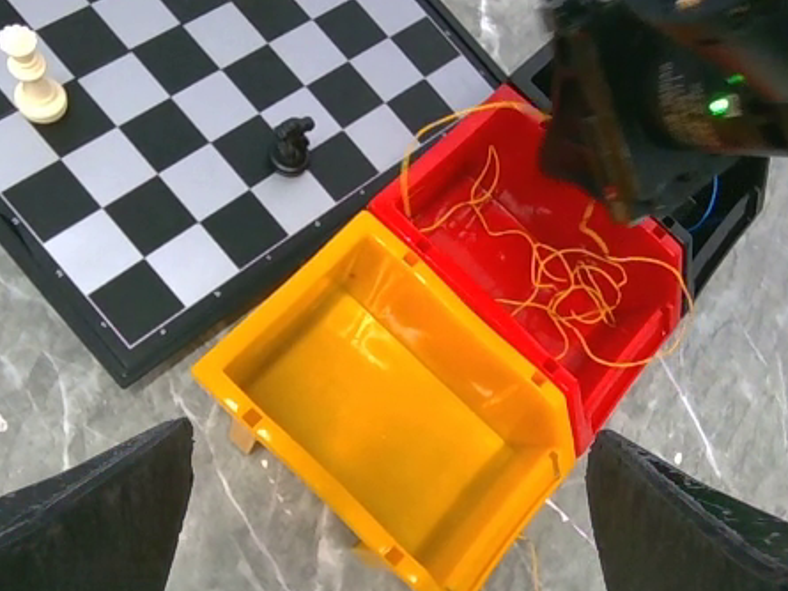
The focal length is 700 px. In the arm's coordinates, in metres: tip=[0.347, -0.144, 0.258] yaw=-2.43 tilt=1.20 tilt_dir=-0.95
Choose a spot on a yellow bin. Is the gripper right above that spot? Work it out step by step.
Yellow bin: pixel (365, 374)
Where the gripper would land: (293, 525)
Offset right in the image ≈ 0.035 m
Offset up in the image ≈ 0.087 m
Image right, in the arm's axes = (cos(yaw), sin(yaw)) = (cos(-2.43), sin(-2.43)) = (-0.757, -0.653)
Image up, in the arm's axes = (-sin(yaw), cos(yaw)) = (0.653, -0.757)
Move = offset right × image right + offset up × image up = 0.035 × (-0.757, -0.653) + 0.087 × (0.653, -0.757) = (0.030, -0.089) m
New position = tip + move = (0.347, -0.144) + (0.030, -0.089) = (0.377, -0.233) m
Distance to move = √(0.030² + (-0.089)²) = 0.094 m
Lined up (within 0.02 m)? 0.094 ≥ 0.02, so no
